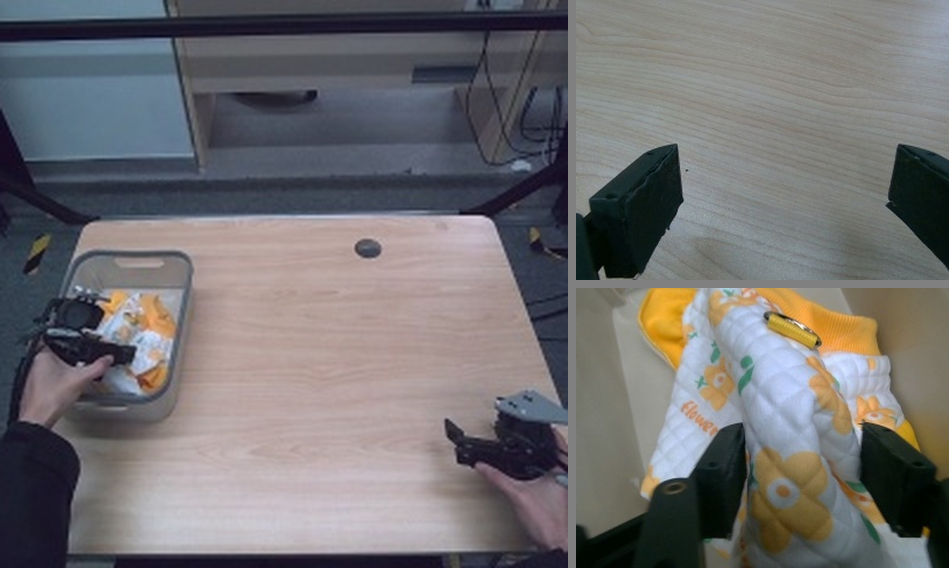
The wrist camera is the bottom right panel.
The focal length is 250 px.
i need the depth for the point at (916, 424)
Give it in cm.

15.2 cm

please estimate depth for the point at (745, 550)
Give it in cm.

7.0 cm

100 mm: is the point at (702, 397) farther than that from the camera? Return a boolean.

true

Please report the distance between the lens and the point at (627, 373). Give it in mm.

186 mm

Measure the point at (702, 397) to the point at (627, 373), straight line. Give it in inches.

3.0 in

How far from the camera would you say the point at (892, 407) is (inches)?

5.7 in

